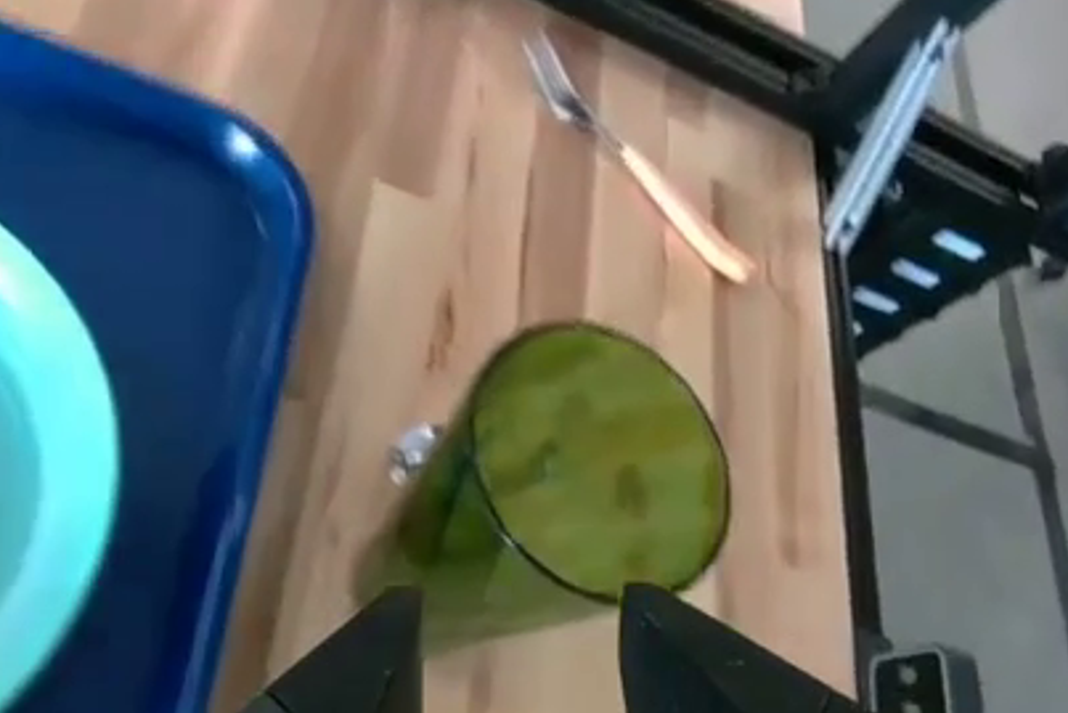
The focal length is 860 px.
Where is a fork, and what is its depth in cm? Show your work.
Location: (722, 255)
Edges: (525, 48), (740, 283)
Size in pixels = √((740 - 525)² + (283 - 48)²) = 319 px
Real size ≈ 20.8 cm
Depth = focal length · real size / size in pixels = 860 · 20.8 / 319 = 56.1 cm
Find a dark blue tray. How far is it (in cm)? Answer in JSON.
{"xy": [144, 189], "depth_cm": 40.9}
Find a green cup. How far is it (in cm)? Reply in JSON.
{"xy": [568, 496], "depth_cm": 28.3}
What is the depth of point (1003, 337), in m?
2.37
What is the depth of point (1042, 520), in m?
2.14
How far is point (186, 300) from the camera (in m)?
0.40
